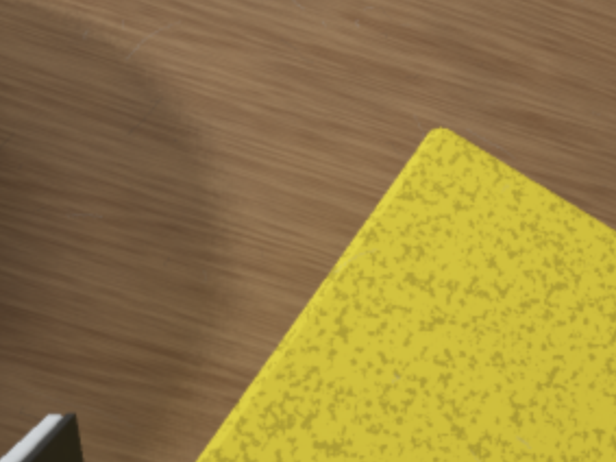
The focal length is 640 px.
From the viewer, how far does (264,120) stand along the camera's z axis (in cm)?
18.4

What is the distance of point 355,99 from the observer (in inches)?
7.40

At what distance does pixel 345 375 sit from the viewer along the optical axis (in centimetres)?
11.5

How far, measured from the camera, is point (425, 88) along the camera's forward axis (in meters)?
0.191

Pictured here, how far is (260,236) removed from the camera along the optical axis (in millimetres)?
169

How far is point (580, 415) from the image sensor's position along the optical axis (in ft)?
0.369

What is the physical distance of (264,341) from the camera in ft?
0.518

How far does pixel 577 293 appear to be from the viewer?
0.122 meters

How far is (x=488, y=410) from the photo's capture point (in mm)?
112
